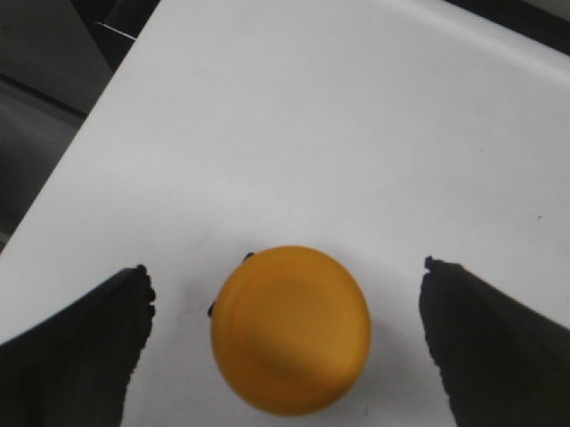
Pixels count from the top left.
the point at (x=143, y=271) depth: 11.4 centimeters
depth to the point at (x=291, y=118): 19.9 centimeters
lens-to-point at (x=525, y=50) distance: 21.9 centimeters
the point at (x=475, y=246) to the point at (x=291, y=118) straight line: 9.8 centimeters
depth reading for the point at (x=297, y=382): 10.1 centimeters
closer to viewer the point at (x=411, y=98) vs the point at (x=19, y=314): the point at (x=19, y=314)
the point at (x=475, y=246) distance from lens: 19.1 centimeters
